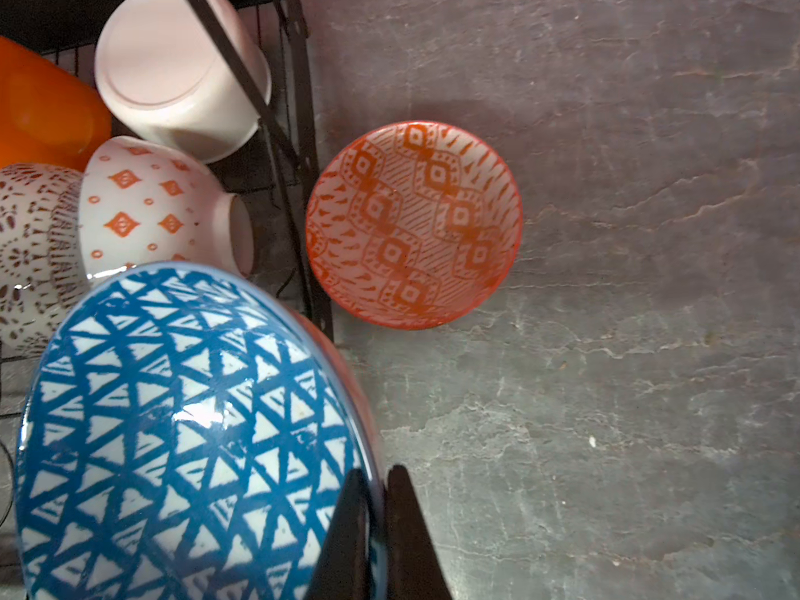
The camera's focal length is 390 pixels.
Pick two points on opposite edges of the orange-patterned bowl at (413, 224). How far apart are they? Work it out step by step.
Actual size ≈ 11.7 cm
Edges: (305, 225), (522, 225)
Apparent size = 522 - 305 = 217 px
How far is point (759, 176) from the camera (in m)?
0.26
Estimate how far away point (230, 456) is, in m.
0.14
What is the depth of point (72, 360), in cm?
12.0
